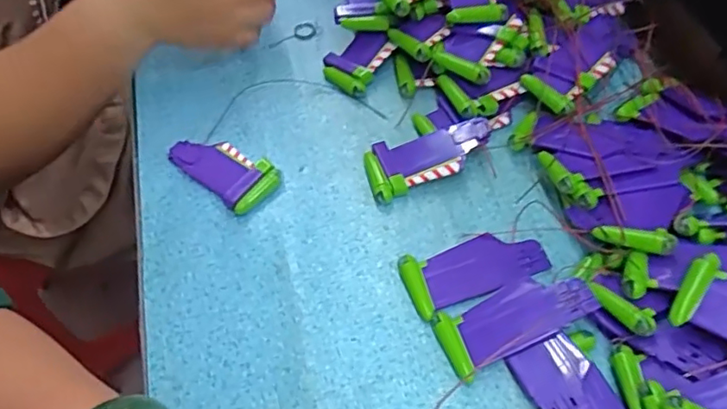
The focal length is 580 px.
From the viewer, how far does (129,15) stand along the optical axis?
0.435m

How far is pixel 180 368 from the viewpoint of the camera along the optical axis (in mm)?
358

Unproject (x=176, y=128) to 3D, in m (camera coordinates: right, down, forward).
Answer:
(-0.146, -0.060, 0.455)

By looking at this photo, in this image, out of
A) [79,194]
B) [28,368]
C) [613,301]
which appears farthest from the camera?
[79,194]

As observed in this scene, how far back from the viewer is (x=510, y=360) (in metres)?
0.333

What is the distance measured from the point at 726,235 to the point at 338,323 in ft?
0.770

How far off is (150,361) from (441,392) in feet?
0.592

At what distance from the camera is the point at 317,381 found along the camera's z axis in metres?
0.345

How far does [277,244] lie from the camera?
39.7 cm

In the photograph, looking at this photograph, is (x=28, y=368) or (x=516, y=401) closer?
(x=28, y=368)

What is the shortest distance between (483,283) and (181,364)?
193mm

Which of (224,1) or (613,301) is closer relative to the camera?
(613,301)

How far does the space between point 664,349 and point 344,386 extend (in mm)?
178

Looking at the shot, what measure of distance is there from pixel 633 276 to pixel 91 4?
0.412 meters

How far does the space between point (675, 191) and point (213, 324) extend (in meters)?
0.302

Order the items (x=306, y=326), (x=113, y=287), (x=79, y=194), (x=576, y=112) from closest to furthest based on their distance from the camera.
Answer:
(x=306, y=326) → (x=576, y=112) → (x=79, y=194) → (x=113, y=287)

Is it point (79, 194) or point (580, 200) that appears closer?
point (580, 200)

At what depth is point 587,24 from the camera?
43.5 cm

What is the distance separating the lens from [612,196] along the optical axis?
36.6cm

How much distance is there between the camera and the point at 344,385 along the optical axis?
343 mm

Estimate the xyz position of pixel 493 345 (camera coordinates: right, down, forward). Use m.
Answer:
(0.075, 0.082, 0.337)

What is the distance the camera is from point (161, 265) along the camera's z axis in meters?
0.395

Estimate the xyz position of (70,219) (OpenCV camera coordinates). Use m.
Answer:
(-0.323, 0.017, 0.643)
